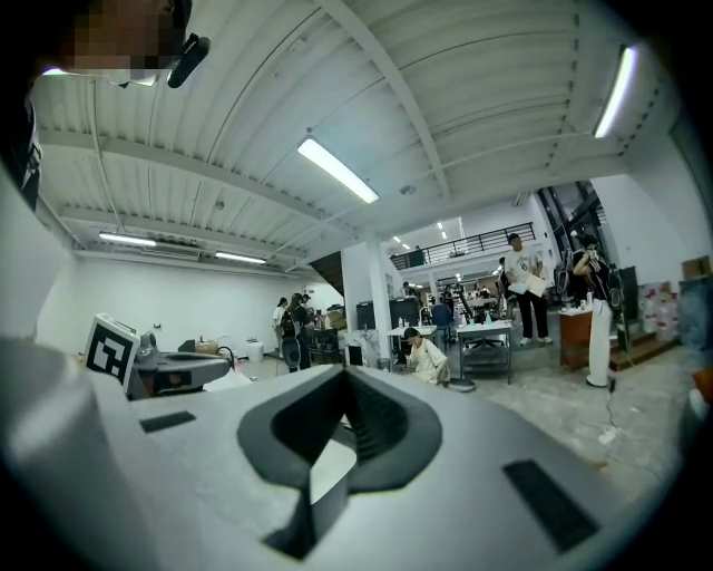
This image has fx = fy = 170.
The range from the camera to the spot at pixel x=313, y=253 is 417.9 centimetres.
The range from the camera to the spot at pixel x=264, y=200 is 196.2 centimetres.
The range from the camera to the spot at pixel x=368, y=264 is 445.8 centimetres.
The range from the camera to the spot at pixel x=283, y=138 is 129.1 centimetres.
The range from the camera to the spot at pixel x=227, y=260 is 392.7 centimetres.
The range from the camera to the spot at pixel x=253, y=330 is 429.0 centimetres.
